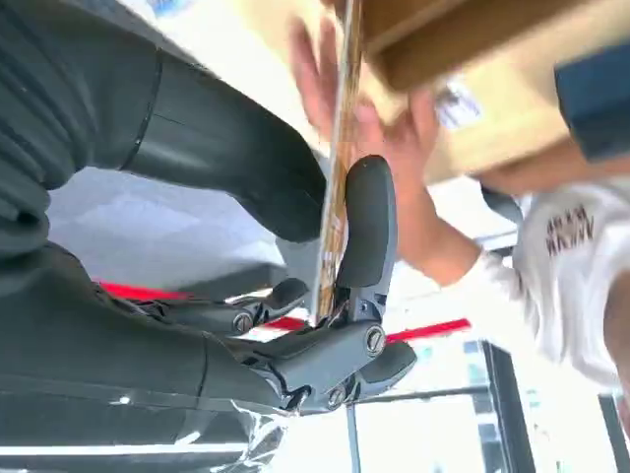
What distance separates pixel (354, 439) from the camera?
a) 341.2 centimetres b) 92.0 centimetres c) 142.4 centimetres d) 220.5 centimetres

a

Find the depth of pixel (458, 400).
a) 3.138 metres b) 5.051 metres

a

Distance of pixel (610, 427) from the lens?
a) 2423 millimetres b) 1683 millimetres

a

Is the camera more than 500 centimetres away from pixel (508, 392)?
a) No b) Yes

a

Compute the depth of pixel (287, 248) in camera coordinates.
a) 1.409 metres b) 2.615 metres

a

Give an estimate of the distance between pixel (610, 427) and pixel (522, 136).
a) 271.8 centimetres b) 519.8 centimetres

a

